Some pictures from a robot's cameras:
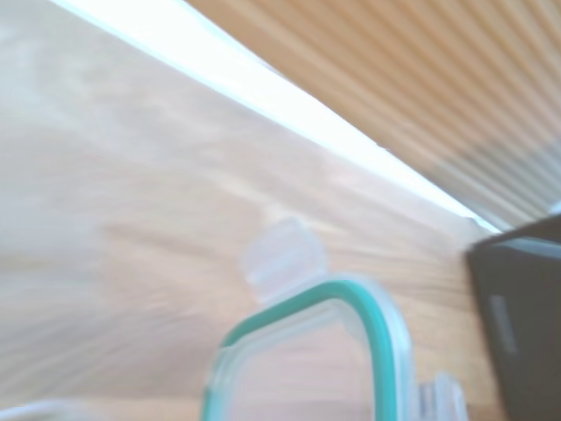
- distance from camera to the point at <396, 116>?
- 66.2 cm.
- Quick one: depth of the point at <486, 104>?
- 67.0 cm.
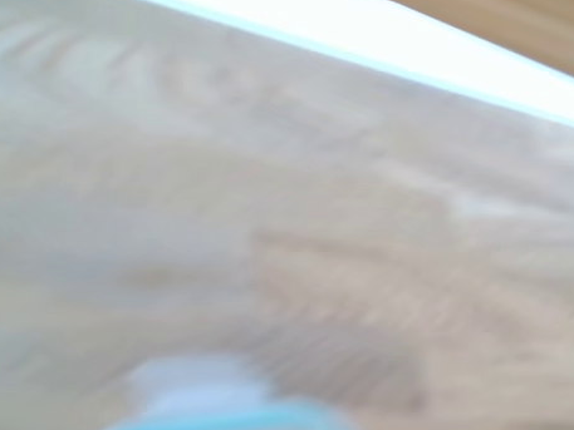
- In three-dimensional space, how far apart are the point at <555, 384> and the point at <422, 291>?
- 11.1 cm.
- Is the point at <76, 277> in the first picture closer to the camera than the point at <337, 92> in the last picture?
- Yes.
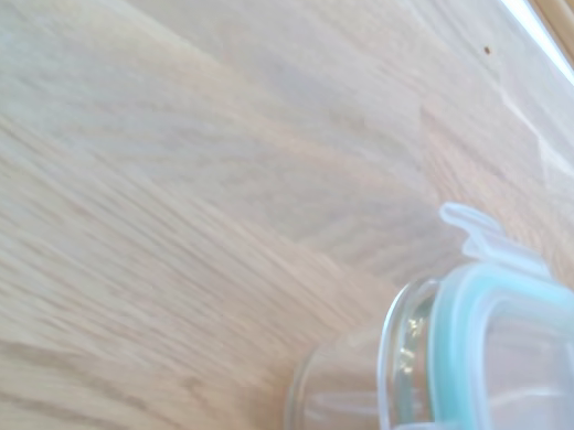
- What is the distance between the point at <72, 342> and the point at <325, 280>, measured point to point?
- 10.0 cm.
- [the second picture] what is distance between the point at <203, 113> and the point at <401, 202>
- 14.0 cm.
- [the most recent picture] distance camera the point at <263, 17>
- 24.9 cm.
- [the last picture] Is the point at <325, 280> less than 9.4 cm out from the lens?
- No.
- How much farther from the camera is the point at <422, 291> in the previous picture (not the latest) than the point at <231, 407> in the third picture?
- 27.4 cm.
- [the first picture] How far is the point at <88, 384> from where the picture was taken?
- 32.6 cm.
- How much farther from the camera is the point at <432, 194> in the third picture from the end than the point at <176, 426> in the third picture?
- 64.5 cm.
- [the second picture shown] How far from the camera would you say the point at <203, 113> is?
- 43.9 cm.
